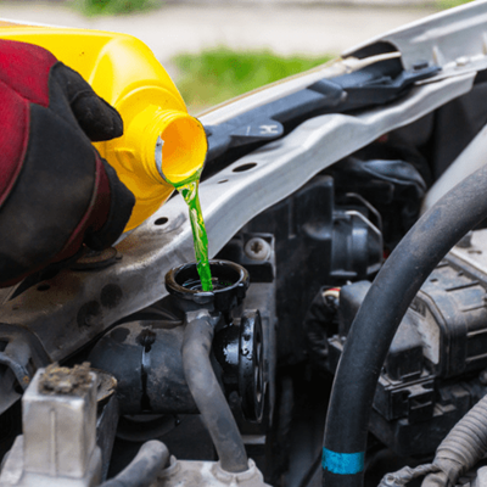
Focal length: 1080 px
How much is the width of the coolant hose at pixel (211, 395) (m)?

0.017 m

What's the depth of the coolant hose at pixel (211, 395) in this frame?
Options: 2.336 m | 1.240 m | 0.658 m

0.658 m

